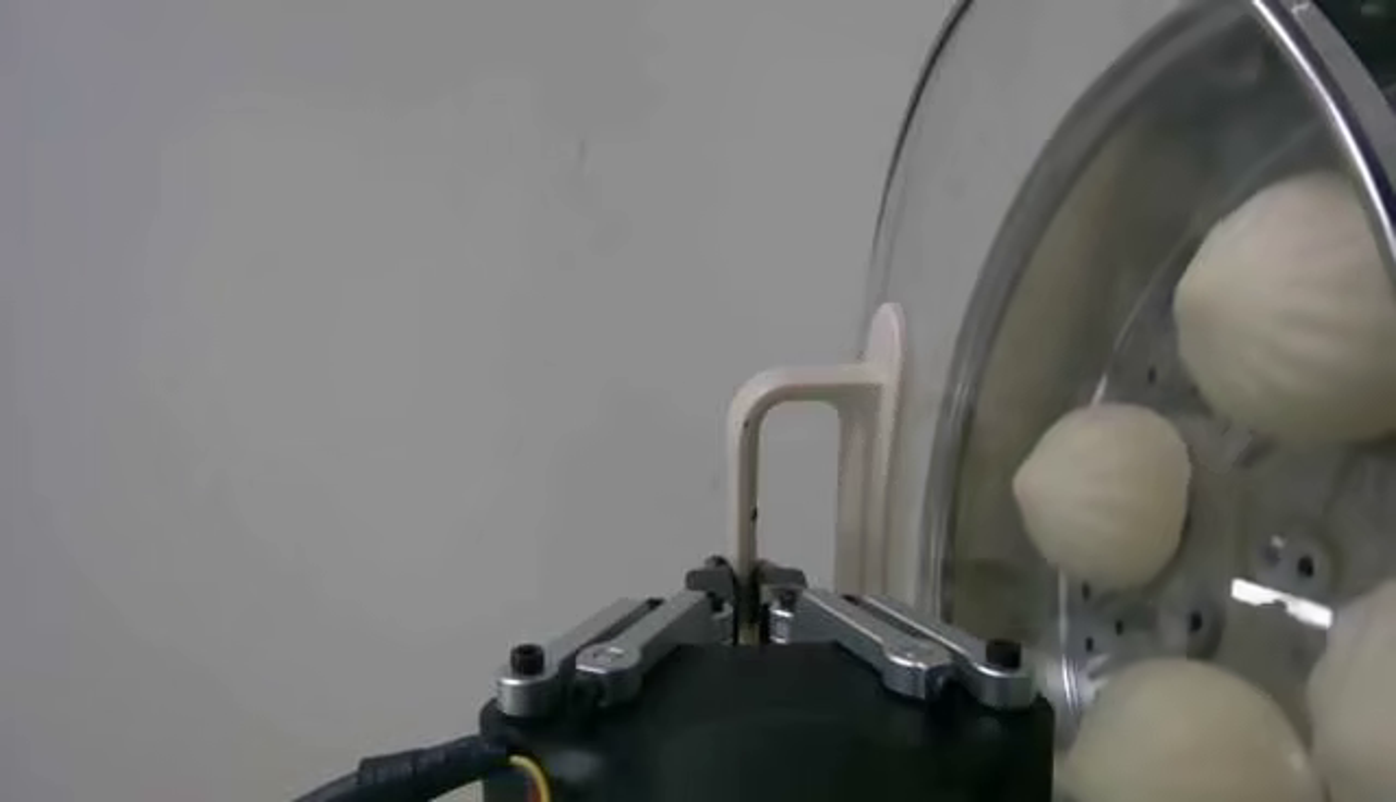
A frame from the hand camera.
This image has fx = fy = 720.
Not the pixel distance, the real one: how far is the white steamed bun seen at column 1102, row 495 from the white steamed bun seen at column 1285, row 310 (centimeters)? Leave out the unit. 9.9
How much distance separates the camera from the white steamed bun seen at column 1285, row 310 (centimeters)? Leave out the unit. 19.8
